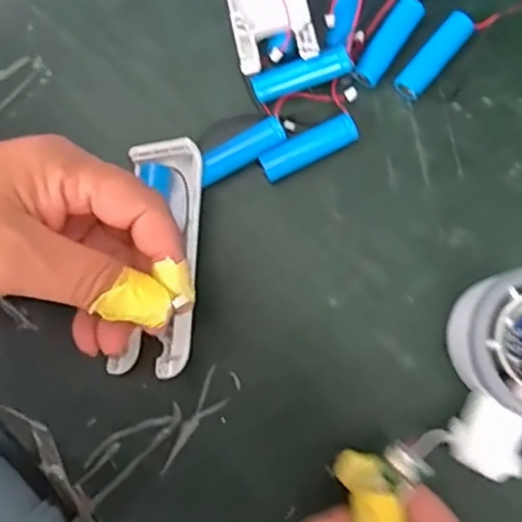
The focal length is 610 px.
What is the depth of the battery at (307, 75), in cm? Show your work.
Opposite edges: (252, 91), (350, 57)
Physical size ≈ 5.2 cm
Apparent size = √((350 - 252)² + (91 - 57)²) = 104 px
Distance = focal length · physical size / apparent size = 610 · 5.2 / 104 = 30.5 cm
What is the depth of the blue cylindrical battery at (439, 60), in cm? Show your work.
Opposite edges: (469, 16), (401, 93)
Physical size ≈ 5.3 cm
Apparent size = √((469 - 401)² + (93 - 16)²) = 103 px
Distance = focal length · physical size / apparent size = 610 · 5.3 / 103 = 31.4 cm
